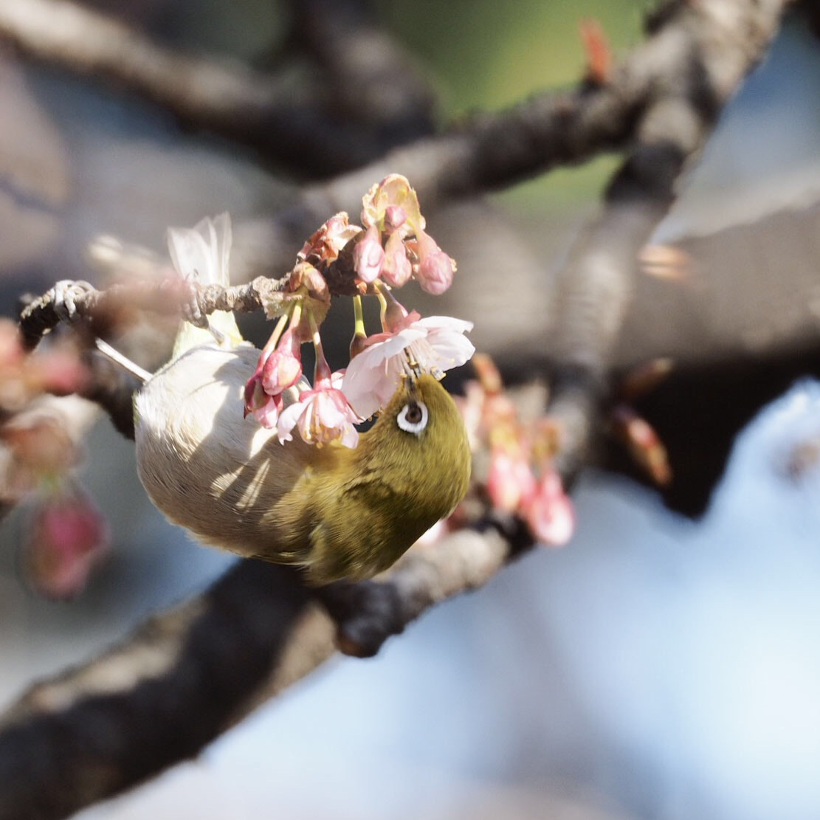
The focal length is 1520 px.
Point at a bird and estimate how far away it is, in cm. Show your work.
Location: (291, 474)
Edges: (146, 380), (428, 528)
Apparent span = √((428 - 146)² + (528 - 380)²) = 318 px
Real span ≈ 6.6 cm
Distance = focal length · real span / apparent span = 1520 · 6.6 / 318 = 31.5 cm
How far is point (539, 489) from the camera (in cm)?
42.3
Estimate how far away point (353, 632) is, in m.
0.334
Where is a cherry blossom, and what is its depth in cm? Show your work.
Location: (401, 358)
Edges: (344, 393), (471, 322)
Apparent span = √((471 - 344)² + (393 - 322)²) = 145 px
Real span ≈ 2.6 cm
Distance = focal length · real span / apparent span = 1520 · 2.6 / 145 = 27.3 cm
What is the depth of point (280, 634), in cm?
43.9
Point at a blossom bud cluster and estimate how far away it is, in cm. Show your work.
Location: (371, 356)
Edges: (286, 440), (416, 196)
Apparent span = √((416 - 286)² + (440 - 196)²) = 276 px
Real span ≈ 4.8 cm
Distance = focal length · real span / apparent span = 1520 · 4.8 / 276 = 26.4 cm
